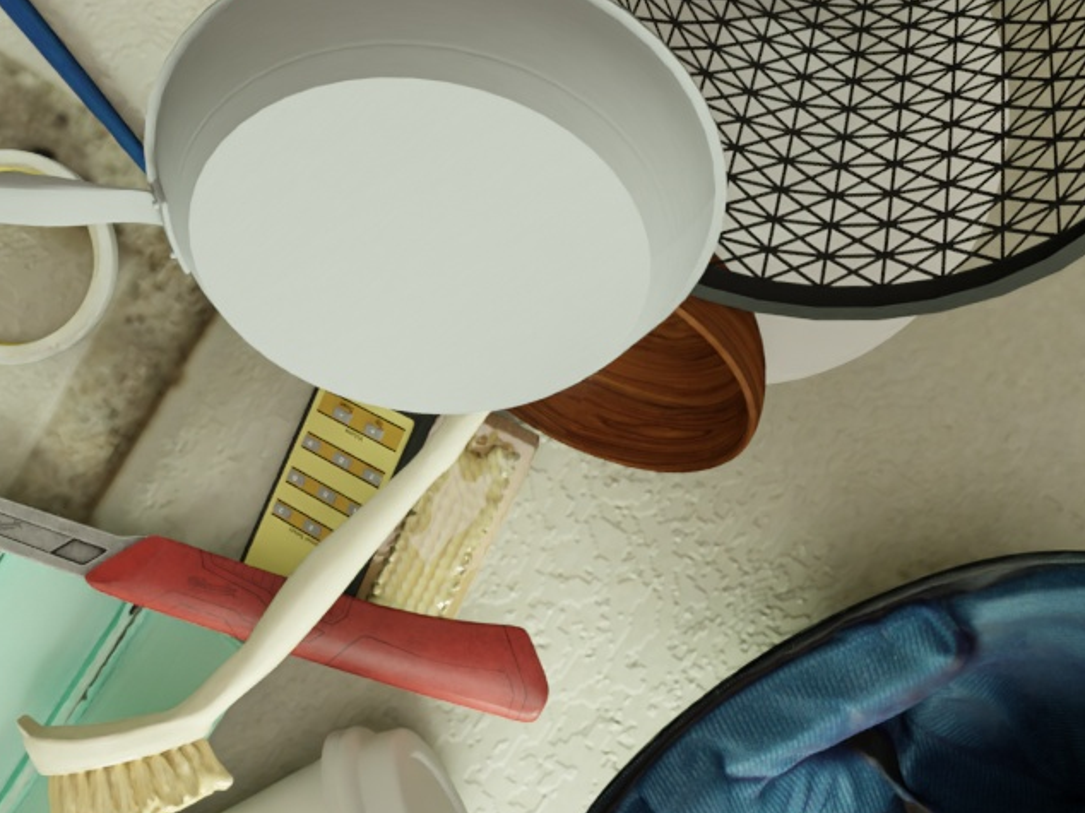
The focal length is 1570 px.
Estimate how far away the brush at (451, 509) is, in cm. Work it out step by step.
Edges: (502, 415), (402, 609)
Actual span across the line of sight ≈ 9.8 cm
Apparent span = sqrt((502 - 402)^2 + (609 - 415)^2) = 218 px
Distance from the camera = focal length * actual span / apparent span = 1570 * 9.8 / 218 = 70.6 cm
